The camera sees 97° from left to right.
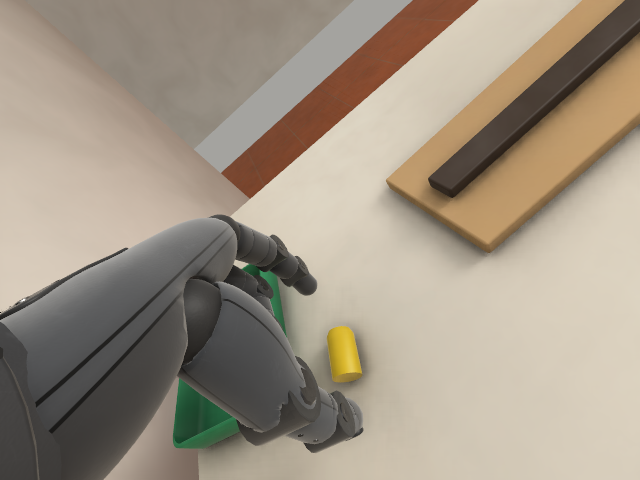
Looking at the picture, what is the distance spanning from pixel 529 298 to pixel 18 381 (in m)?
0.207

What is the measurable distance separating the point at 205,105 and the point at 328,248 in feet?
11.442

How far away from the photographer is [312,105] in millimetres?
2257

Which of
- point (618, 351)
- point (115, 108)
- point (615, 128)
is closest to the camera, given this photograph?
point (618, 351)

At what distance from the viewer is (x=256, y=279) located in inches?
6.79

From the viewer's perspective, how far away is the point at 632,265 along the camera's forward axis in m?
0.148

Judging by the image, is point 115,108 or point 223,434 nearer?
point 223,434

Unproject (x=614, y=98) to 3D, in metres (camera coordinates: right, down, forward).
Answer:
(0.192, -0.092, 0.186)

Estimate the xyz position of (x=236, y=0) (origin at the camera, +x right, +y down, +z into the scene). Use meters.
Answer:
(-0.800, -2.294, 2.731)

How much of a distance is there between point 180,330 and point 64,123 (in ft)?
2.785

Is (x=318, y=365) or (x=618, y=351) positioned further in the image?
(x=318, y=365)

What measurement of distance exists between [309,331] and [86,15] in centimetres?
357.7

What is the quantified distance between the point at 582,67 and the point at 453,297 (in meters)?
0.184

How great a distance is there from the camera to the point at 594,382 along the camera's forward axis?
13.4cm

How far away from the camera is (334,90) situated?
2.187 meters

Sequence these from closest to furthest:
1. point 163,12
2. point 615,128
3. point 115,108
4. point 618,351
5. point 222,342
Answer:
point 222,342
point 618,351
point 615,128
point 115,108
point 163,12

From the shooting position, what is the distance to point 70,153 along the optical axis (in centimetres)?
59.7

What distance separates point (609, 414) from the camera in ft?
0.414

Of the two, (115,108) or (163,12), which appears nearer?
(115,108)

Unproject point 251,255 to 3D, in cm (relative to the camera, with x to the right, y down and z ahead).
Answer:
(-3.6, 0.8, 15.0)

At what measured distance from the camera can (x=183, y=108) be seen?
3094 millimetres

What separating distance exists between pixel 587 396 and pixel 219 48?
3.614 m

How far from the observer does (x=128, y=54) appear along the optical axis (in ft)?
8.792
